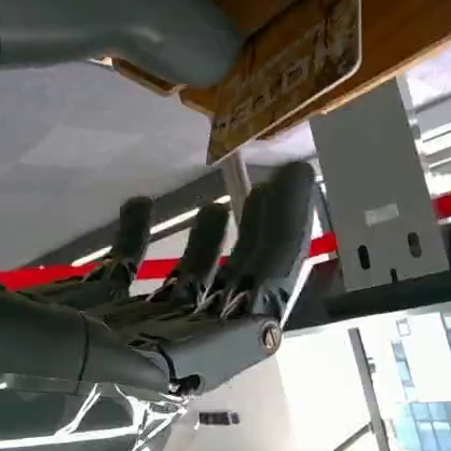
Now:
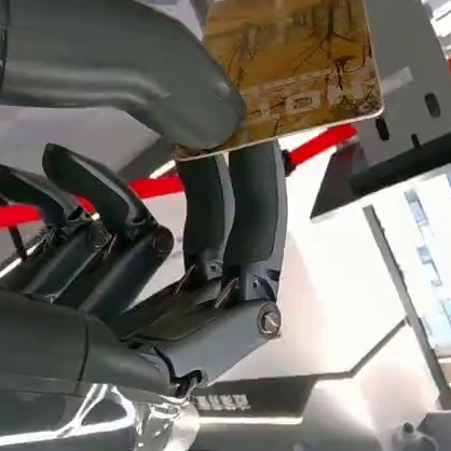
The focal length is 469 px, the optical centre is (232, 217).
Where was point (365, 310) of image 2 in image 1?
[332, 405]
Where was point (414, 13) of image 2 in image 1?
[407, 155]
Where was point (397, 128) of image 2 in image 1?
[378, 260]
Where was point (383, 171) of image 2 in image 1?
[360, 298]
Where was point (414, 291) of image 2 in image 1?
[384, 391]
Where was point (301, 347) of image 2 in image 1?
[262, 436]
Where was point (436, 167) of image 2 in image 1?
[411, 307]
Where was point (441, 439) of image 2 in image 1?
out of view
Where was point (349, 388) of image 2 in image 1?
out of view
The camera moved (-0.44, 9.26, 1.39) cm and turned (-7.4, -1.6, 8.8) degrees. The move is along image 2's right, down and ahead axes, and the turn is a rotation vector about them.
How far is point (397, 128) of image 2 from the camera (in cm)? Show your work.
In image 1: (378, 260)
Lens distortion: small
Corrected for the turn = (378, 260) rotated by (7.4, 1.6, -8.8) degrees = (393, 176)
Disparity in y = 176 - 128 = 48 px
Pixels from centre = 176 - 217 = -41 px
Depth = (focal length * move down - pixels from centre * move ahead) / disparity = (469 * 9.26 - (-41) * 1.39) / 48 = (4342.94 - (-56.99)) / 48 = 4399.93 / 48 = 91.7 cm
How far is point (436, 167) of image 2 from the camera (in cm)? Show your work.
In image 1: (411, 307)
Lens distortion: small
Corrected for the turn = (411, 307) rotated by (7.4, 1.6, -8.8) degrees = (431, 217)
Disparity in y = 217 - 167 = 50 px
Pixels from centre = 217 - 217 = 0 px
Depth = (focal length * move down - pixels from centre * move ahead) / disparity = (469 * 9.26 - 0 * 1.39) / 50 = (4342.94 - 0) / 50 = 4342.94 / 50 = 86.9 cm
